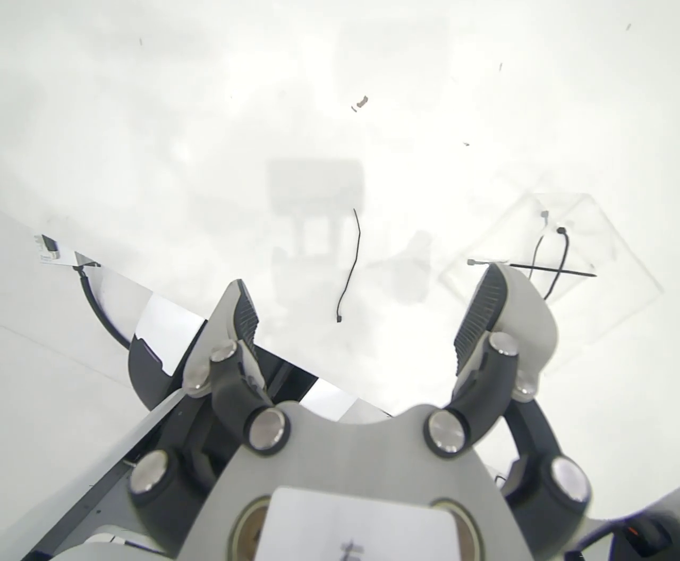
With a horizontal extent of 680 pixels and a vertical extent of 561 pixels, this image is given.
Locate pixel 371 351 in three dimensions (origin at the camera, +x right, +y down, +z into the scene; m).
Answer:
(0.010, 0.083, 0.219)

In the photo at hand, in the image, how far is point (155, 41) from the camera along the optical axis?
14.8 centimetres

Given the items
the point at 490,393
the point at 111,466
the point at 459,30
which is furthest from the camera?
the point at 111,466

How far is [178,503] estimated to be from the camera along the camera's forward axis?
0.181 feet

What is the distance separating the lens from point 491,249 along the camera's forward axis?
188 millimetres

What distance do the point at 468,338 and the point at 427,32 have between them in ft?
0.589

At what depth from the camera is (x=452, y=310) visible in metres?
0.205

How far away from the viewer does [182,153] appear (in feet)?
0.550

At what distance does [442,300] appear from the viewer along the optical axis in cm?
20.3

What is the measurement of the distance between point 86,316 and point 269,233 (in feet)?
4.120

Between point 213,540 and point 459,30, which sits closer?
point 213,540

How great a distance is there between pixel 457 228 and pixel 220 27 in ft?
0.668

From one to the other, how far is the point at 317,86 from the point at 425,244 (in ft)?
0.436

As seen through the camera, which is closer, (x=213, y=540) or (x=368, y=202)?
(x=213, y=540)

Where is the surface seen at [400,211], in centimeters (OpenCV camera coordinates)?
(3.0, -3.9, 18.0)

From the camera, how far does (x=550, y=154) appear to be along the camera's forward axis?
6.56 inches

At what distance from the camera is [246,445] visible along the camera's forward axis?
0.183 ft
